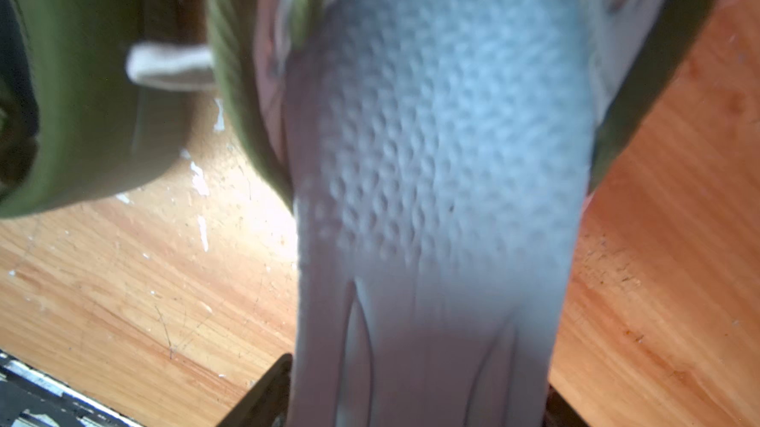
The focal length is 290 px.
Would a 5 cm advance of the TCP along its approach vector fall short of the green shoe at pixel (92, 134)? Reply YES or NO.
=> NO.
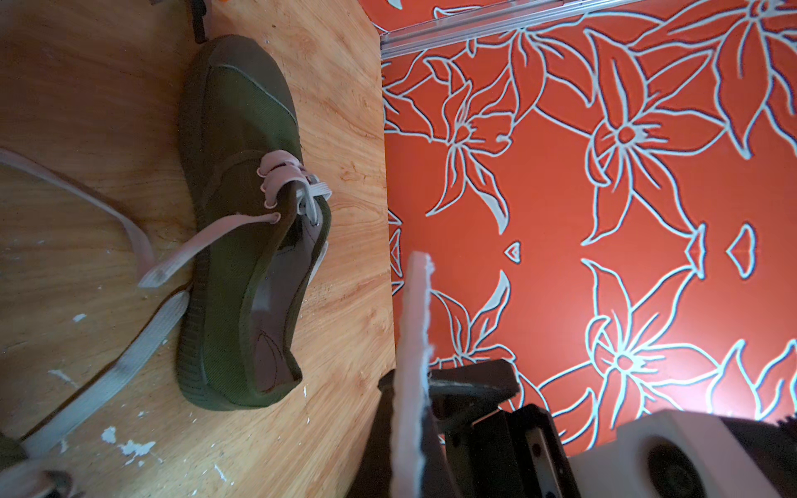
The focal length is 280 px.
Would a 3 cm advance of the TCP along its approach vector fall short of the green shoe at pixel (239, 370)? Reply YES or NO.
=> YES.
